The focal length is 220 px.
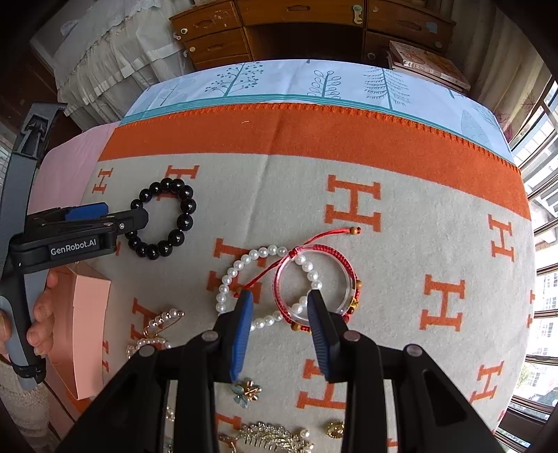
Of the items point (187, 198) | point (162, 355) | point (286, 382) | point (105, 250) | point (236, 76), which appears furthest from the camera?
point (236, 76)

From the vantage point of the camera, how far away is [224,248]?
0.558 ft

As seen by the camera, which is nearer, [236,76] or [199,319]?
[199,319]

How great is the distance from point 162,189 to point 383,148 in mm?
223

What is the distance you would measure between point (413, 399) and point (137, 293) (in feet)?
0.74

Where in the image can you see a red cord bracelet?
[340,279]

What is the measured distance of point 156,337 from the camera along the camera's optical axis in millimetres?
159

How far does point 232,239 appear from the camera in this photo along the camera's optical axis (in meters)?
0.17

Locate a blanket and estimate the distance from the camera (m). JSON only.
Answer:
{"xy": [401, 264], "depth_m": 0.144}

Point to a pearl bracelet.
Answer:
(240, 264)

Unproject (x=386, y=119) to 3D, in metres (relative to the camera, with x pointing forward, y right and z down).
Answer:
(0.178, 0.113, -0.127)

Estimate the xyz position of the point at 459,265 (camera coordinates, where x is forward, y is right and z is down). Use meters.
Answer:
(0.133, 0.153, 0.021)

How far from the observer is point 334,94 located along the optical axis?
20.1 centimetres

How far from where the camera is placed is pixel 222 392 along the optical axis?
139mm

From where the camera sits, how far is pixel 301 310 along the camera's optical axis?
14.7 cm

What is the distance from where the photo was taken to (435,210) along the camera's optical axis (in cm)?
14.9

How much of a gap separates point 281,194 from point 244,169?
1.79 inches

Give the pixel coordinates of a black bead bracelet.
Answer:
(184,220)

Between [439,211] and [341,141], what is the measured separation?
0.11m

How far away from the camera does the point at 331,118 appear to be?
0.619 ft

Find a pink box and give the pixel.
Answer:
(88,331)

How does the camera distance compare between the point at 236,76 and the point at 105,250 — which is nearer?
the point at 105,250
